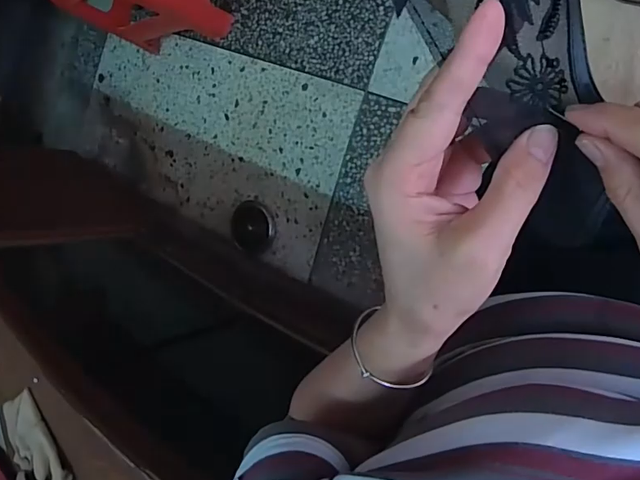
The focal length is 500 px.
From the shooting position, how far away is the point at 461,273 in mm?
189

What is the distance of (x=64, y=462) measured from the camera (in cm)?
57.0

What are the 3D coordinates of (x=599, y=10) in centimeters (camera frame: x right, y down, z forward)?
(18.8, -15.7, 27.9)

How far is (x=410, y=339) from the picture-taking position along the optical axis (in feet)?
0.78

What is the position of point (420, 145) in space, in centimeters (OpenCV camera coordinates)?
(3.8, -3.5, 18.3)

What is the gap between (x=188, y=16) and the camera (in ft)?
4.16

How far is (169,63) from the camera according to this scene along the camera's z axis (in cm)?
148.2

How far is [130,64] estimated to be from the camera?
1581 millimetres

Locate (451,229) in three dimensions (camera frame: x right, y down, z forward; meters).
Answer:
(0.052, -0.004, 0.195)

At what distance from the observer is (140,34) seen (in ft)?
4.63

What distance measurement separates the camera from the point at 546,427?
21.0 centimetres

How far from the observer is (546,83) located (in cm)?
17.8
